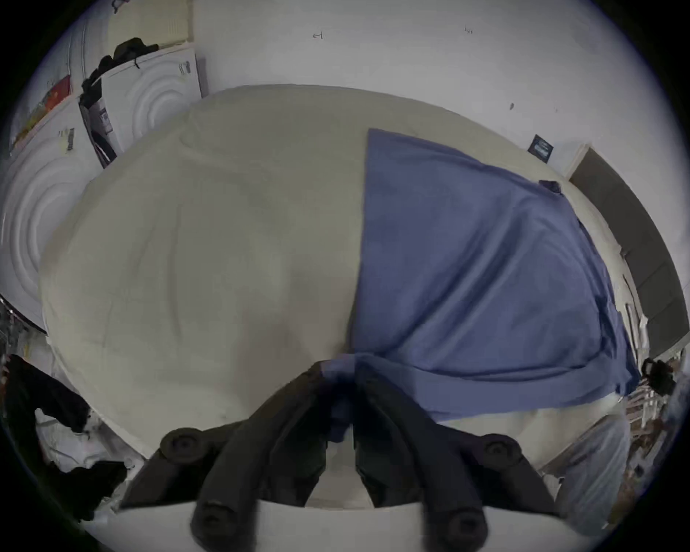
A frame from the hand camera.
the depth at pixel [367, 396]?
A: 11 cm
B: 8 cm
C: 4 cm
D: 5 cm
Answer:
B
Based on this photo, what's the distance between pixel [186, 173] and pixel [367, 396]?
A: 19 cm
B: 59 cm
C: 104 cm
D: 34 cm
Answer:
D
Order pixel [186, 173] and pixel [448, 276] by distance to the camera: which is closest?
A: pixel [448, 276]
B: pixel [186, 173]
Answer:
A
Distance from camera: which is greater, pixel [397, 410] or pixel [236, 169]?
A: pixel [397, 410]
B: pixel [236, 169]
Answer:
B
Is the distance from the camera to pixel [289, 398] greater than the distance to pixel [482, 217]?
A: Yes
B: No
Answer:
B
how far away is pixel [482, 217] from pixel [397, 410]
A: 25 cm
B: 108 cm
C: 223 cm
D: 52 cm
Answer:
A
